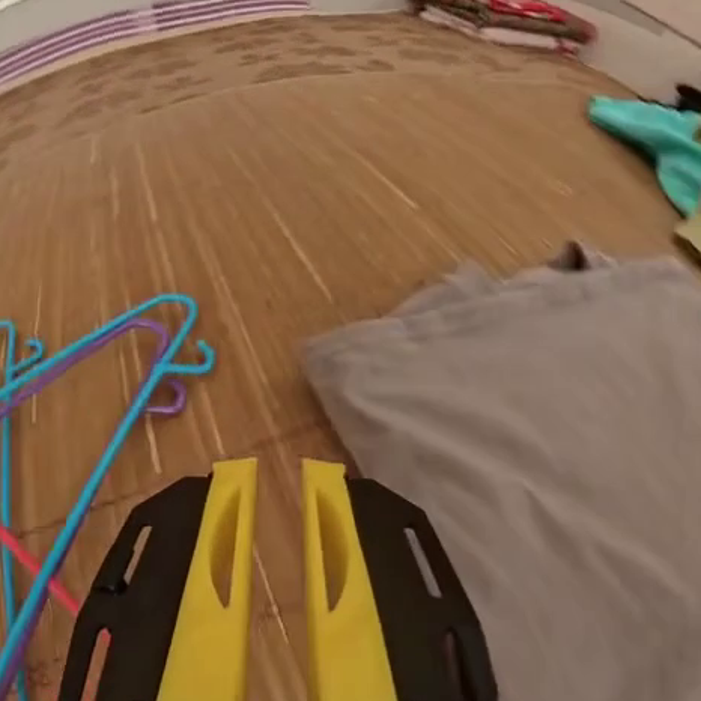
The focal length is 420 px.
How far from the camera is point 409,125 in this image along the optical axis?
2.024 feet

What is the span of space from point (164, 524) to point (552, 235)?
18.90 inches

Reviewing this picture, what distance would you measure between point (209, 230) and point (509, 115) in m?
0.62

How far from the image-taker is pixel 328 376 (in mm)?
274

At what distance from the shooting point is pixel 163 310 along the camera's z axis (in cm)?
33.2

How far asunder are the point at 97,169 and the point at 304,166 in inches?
11.89

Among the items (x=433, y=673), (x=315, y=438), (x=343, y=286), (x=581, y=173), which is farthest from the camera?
(x=581, y=173)

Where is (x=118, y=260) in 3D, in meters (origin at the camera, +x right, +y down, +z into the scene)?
(-0.220, -0.098, 0.380)

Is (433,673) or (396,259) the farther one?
(396,259)

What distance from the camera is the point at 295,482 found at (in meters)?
0.24

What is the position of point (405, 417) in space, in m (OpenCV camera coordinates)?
(0.033, 0.039, 0.254)

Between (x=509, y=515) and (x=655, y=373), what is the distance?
7.49 inches

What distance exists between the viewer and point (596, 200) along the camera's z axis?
53.5cm

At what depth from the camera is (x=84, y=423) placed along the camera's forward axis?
26.0cm

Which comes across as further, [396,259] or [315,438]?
[396,259]

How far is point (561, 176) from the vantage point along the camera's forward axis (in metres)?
0.56

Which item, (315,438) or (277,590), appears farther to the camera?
(315,438)

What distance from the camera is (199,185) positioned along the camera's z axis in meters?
0.47

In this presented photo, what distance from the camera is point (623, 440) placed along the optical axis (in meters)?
0.25

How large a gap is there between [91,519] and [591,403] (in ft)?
1.11

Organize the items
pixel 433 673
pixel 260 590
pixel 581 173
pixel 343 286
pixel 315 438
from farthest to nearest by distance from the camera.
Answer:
pixel 581 173
pixel 343 286
pixel 315 438
pixel 260 590
pixel 433 673

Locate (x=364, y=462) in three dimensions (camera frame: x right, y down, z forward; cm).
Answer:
(0.9, 6.4, 24.0)

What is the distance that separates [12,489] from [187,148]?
0.50 metres
